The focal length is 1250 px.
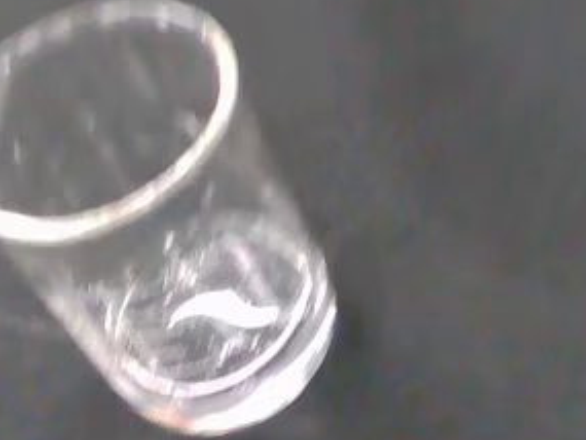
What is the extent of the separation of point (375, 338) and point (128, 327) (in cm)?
7.1

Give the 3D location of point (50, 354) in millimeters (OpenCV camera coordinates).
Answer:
(-68, 38, 357)

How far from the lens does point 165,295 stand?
0.936ft

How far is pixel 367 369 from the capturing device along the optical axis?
32.6 centimetres

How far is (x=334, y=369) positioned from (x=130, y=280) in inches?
2.89

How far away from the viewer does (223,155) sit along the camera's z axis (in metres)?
0.271

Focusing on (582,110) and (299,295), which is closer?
(299,295)

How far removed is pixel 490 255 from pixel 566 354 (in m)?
0.037

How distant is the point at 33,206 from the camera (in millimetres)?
302

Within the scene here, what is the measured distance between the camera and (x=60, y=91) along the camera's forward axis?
305mm

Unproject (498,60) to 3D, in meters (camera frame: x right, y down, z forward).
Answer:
(0.062, -0.049, 0.378)

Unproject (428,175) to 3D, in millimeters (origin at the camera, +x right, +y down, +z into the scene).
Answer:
(39, -13, 359)

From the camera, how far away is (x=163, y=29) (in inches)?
11.47

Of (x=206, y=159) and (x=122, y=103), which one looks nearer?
(x=206, y=159)

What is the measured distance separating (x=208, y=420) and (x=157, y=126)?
7.6cm

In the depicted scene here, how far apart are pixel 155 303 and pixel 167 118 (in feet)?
0.158

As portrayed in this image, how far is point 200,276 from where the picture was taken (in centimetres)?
28.5

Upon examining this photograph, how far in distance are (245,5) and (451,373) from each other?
6.45 inches

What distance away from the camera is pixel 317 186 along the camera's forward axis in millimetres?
368

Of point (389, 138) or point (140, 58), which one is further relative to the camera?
point (389, 138)

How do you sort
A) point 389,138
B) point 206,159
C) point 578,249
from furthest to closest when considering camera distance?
1. point 389,138
2. point 578,249
3. point 206,159

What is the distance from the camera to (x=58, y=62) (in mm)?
302

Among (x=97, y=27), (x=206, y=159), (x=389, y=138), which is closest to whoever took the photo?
(x=206, y=159)
